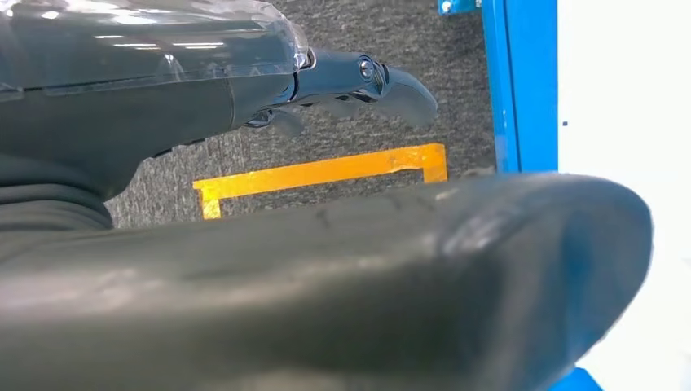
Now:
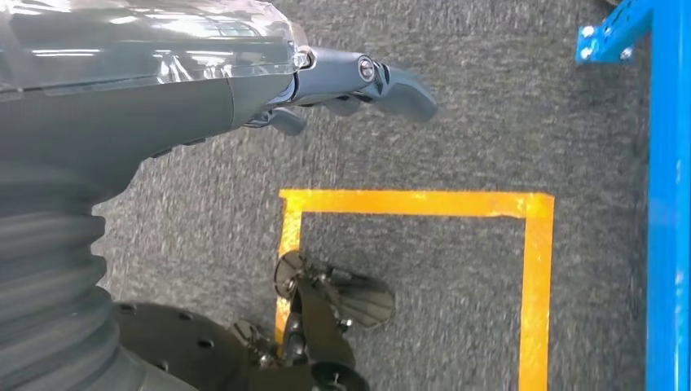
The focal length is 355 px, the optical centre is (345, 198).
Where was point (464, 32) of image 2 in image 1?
out of view
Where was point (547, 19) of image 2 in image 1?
out of view
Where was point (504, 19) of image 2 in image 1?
out of view
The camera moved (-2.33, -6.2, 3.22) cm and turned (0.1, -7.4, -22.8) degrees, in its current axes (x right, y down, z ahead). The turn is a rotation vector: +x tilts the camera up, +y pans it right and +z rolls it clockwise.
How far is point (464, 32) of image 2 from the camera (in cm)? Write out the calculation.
In image 1: out of view, so can't triangulate
Estimated depth: about 34.2 cm
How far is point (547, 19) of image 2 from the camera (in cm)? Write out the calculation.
In image 1: out of view, so can't triangulate
Estimated depth: about 32.3 cm
